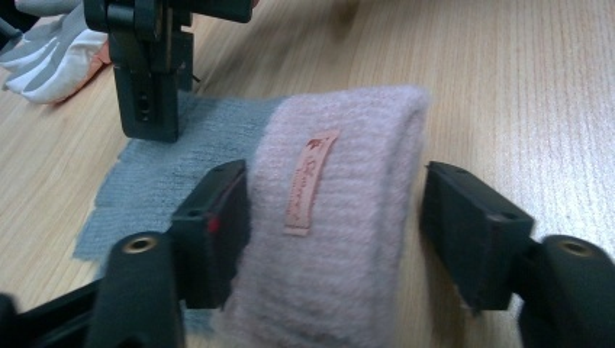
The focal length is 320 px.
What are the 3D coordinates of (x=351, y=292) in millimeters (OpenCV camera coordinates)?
(11, 30, 80)

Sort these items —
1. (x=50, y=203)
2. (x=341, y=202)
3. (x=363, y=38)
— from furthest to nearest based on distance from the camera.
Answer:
(x=50, y=203) > (x=363, y=38) > (x=341, y=202)

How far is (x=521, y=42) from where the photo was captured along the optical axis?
0.12 m

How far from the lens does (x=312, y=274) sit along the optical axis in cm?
8.5

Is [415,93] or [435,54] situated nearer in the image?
[415,93]

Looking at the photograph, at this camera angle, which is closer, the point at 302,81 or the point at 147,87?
the point at 147,87

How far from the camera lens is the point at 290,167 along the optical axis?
10.1 cm

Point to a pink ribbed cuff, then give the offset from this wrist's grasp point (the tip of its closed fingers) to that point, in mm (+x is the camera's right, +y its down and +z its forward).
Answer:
(329, 239), offset (-3, 11, -27)

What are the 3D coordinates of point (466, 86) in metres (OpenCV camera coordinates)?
(0.063, -0.035, 0.125)

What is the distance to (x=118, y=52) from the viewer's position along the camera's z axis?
129mm

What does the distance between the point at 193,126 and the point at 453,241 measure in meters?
0.14

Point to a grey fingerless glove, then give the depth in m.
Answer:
(163, 155), 0.163 m

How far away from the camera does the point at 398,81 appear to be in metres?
0.14

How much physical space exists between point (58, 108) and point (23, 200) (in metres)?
0.09

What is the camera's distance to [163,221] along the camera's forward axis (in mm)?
134

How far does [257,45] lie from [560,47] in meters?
0.15

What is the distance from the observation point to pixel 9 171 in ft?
0.80

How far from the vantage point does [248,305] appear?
0.09m

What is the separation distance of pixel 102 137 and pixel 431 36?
0.702 feet
